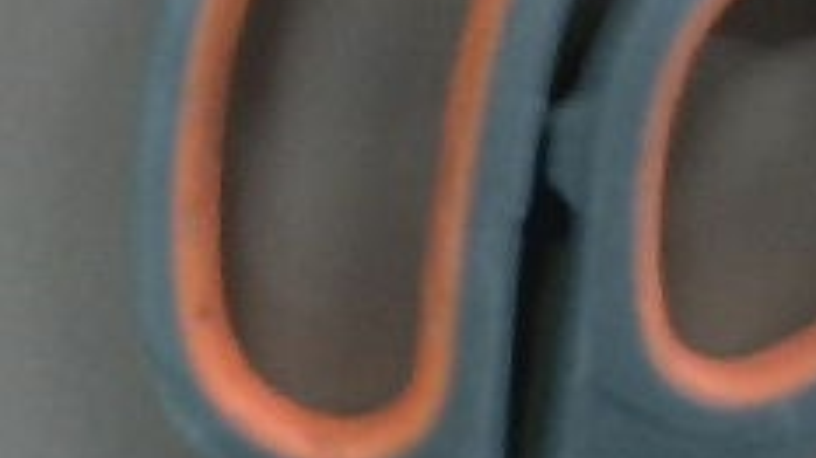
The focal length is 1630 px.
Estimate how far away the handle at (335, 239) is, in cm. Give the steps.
True size: about 3.3 cm
Opposite edges: (139, 211), (517, 266)
Size in the image = sqrt((517 - 139)^2 + (266 - 211)^2) = 382 px
Distance = focal length * true size / size in the image = 1630 * 3.3 / 382 = 14.1 cm
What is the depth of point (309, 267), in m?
0.15
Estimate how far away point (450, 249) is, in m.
0.14
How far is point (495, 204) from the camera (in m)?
0.14
